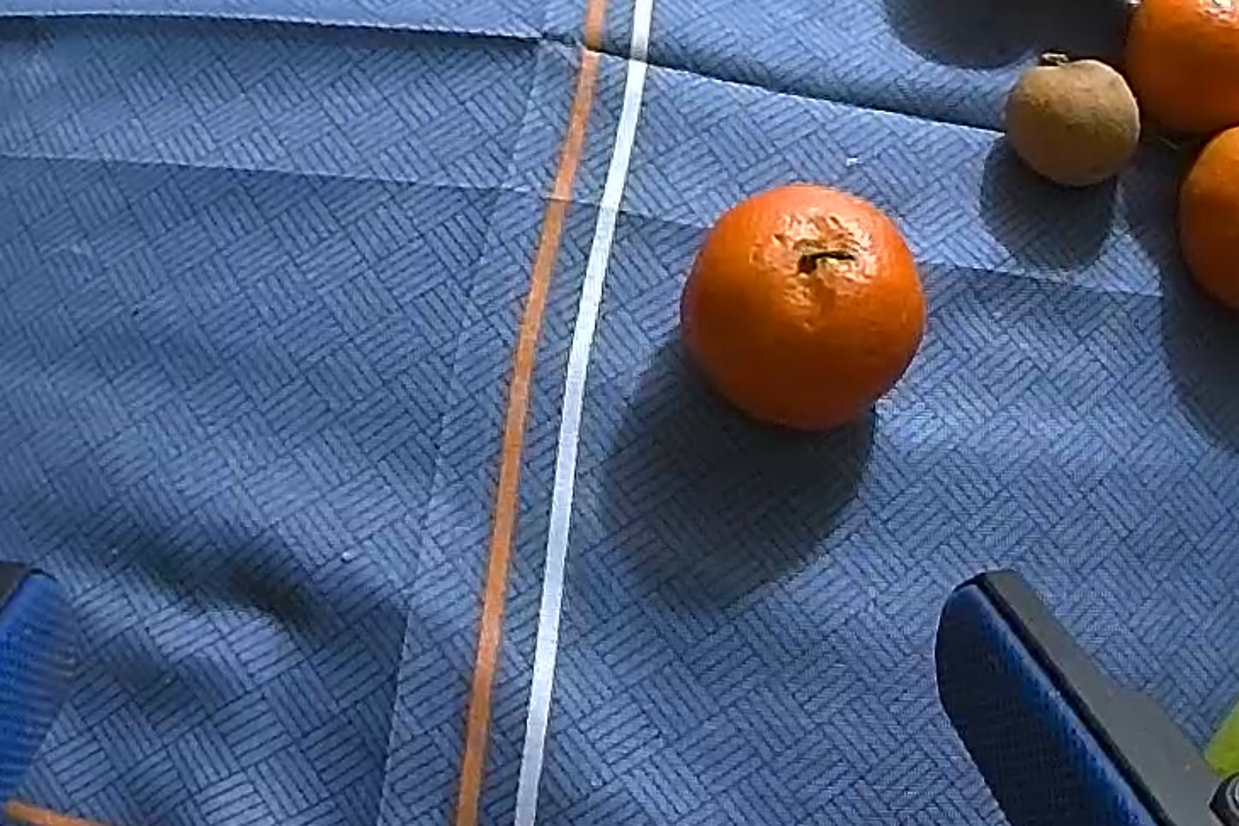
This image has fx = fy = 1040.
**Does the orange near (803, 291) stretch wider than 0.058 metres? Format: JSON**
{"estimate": false}

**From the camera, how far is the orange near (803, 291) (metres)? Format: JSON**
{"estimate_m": 0.155}

